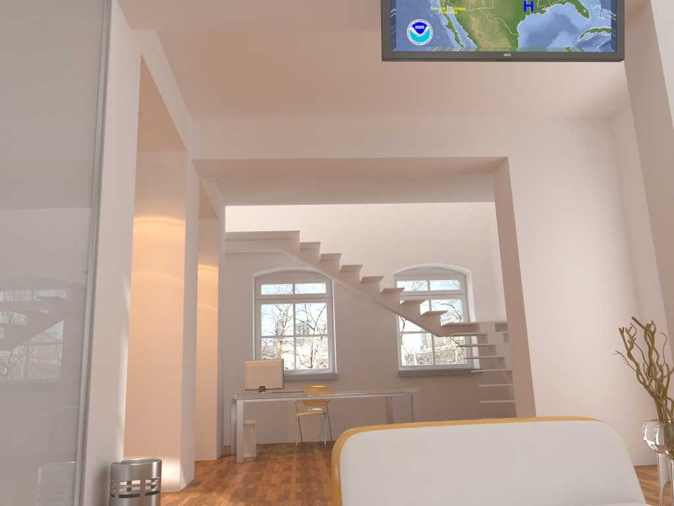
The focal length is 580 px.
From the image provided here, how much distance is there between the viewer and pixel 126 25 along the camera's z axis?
11.6 feet

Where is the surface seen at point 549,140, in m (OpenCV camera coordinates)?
(2.17, -1.15, 5.96)

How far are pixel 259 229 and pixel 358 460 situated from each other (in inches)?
319

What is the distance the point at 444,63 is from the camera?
192 inches

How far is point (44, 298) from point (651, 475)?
4.71 metres

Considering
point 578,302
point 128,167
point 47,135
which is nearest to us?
point 47,135

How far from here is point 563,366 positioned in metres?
5.44

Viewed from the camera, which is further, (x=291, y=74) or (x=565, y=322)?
(x=565, y=322)

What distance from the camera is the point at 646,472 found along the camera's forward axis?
4.87 meters

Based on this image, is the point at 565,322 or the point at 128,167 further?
the point at 565,322

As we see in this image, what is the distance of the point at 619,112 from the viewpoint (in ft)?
19.3

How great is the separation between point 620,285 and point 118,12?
491 cm

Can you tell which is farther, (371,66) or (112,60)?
(371,66)

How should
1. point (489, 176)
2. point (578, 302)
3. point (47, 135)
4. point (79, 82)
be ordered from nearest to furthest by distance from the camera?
1. point (47, 135)
2. point (79, 82)
3. point (578, 302)
4. point (489, 176)

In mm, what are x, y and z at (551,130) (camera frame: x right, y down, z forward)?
(2196, -1252, 5984)

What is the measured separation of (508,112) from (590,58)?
8.38 ft

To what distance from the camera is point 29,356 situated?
7.27 ft

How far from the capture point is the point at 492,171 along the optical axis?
20.7ft

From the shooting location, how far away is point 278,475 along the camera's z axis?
550 centimetres

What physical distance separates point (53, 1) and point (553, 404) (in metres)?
4.94

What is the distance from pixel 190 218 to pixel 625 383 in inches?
172

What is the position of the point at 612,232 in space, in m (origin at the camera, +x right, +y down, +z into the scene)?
(2.72, -0.21, 5.77)

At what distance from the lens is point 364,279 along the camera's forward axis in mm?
8505
